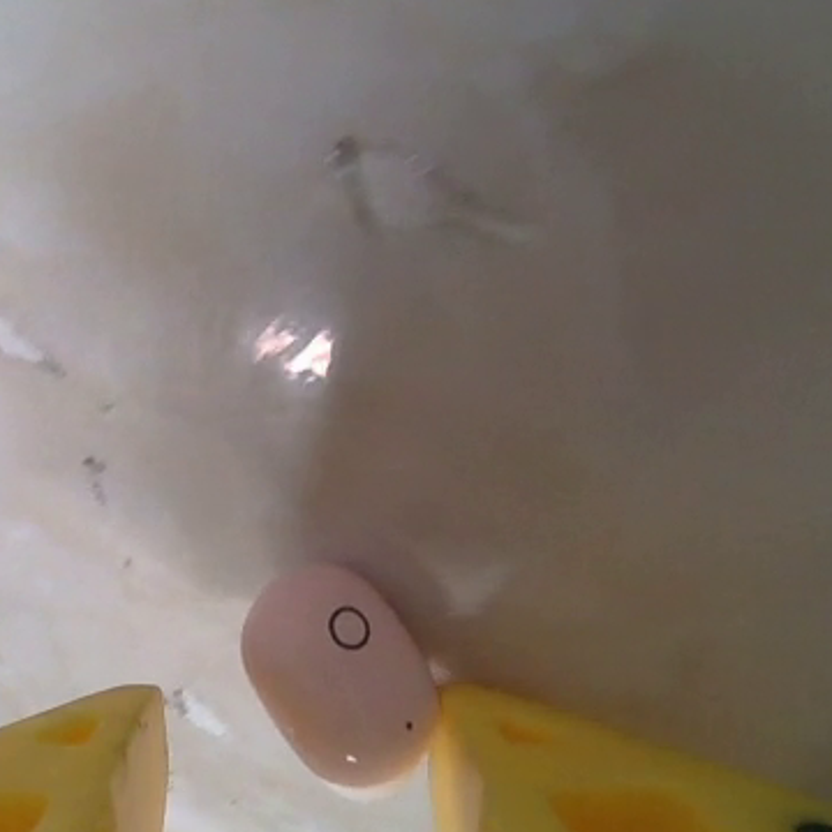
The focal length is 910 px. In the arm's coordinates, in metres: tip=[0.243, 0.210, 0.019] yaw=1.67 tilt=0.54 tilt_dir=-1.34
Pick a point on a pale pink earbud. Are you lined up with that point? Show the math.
Pale pink earbud: pixel (336, 671)
Going straight down, the gripper lands at: (300, 730)
Offset right in the image ≈ 0.004 m
Offset up in the image ≈ 0.010 m
Image right, in the arm's axes = (cos(yaw), sin(yaw)) = (cos(1.67), sin(1.67)) = (-0.099, 0.995)
Image up, in the arm's axes = (-sin(yaw), cos(yaw)) = (-0.995, -0.099)
Move = offset right × image right + offset up × image up = 0.004 × (-0.099, 0.995) + 0.010 × (-0.995, -0.099) = (-0.010, 0.003) m
Goal = tip + move = (0.243, 0.210) + (-0.010, 0.003) = (0.233, 0.213) m
Distance to move = √((-0.010)² + 0.003²) = 0.010 m
Lined up (within 0.02 m)? 0.010 < 0.02, so yes
